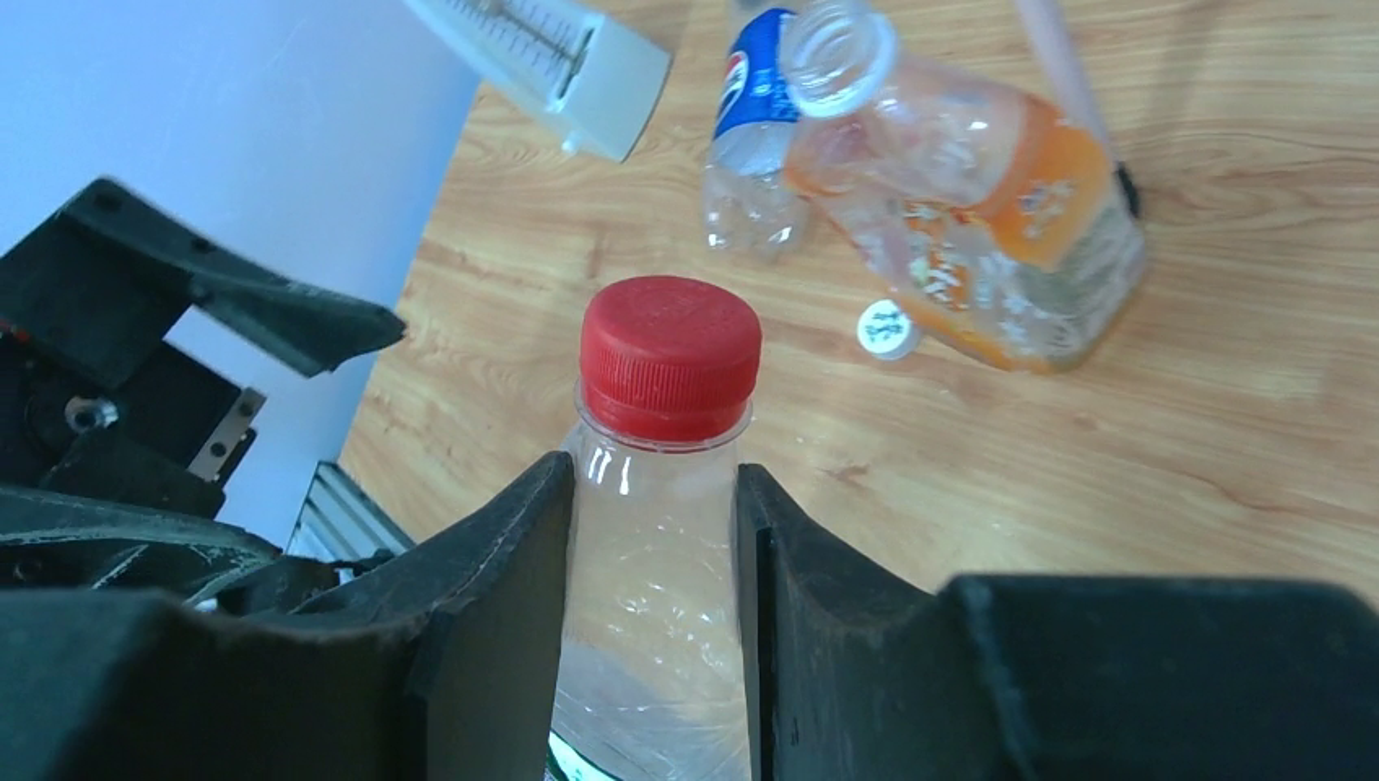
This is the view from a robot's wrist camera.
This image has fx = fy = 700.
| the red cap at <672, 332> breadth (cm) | 3.0 |
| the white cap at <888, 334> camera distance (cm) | 35.1 |
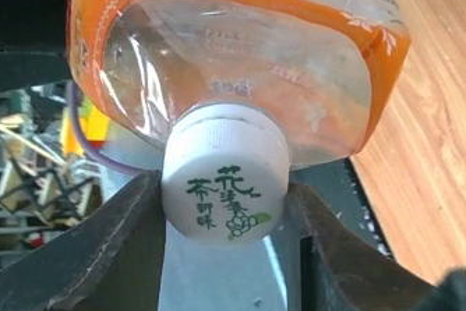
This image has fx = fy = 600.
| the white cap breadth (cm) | 2.8 |
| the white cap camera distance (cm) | 13.2 |
